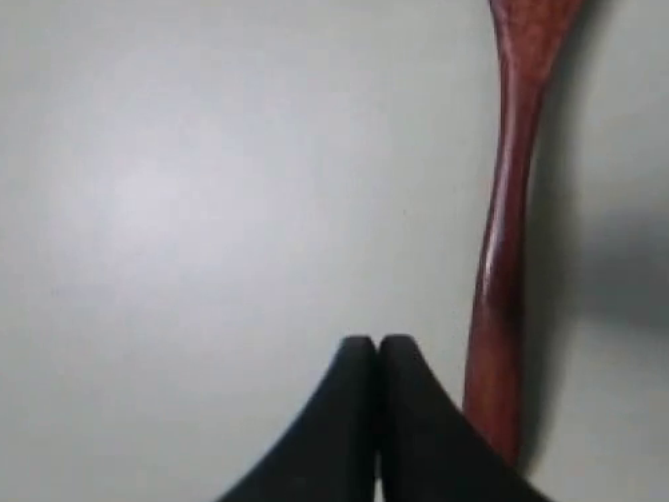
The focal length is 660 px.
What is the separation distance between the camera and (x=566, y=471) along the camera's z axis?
165mm

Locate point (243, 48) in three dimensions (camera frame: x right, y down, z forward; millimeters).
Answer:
(-23, -51, 163)

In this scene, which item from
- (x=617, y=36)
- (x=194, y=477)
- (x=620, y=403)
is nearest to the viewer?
(x=617, y=36)

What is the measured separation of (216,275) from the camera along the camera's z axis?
18.3 centimetres

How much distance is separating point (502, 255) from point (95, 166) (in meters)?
0.115

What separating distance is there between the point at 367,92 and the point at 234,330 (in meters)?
0.076

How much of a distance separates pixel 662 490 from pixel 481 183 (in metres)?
0.085

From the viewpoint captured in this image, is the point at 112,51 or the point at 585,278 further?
the point at 112,51

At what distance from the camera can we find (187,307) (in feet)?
0.621

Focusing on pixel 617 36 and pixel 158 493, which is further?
pixel 158 493

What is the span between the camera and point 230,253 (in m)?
0.180

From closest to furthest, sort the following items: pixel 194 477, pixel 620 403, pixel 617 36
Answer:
pixel 617 36 → pixel 620 403 → pixel 194 477

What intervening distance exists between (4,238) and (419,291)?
0.127 meters

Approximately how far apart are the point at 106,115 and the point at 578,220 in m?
0.126

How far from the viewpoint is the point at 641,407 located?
155 mm

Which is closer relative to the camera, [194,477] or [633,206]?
[633,206]

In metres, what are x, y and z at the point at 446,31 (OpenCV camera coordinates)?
(0.026, -0.050, 0.146)

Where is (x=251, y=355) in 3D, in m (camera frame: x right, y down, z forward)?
(-0.023, 0.029, 0.186)

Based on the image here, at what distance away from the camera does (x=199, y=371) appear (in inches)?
7.62

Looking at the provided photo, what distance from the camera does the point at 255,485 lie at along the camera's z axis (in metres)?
0.075

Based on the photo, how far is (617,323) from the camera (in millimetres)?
151

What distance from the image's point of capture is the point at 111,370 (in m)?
0.204

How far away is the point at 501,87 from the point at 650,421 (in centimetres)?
8.6
